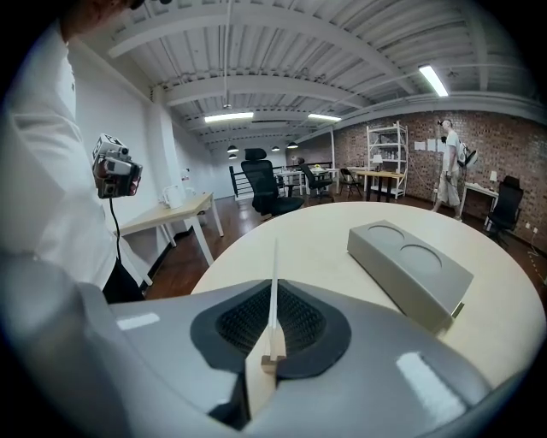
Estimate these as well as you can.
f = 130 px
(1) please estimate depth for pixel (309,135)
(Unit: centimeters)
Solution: Depth: 548.1 centimeters.
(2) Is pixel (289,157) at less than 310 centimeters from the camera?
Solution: nope
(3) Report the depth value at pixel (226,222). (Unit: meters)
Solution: That's 2.681 meters.
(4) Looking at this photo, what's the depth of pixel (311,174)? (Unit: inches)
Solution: Estimated at 122.3 inches.
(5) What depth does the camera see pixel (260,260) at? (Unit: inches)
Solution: Roughly 12.9 inches.
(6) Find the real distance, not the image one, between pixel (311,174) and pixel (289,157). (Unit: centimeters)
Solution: ~351.4 centimeters
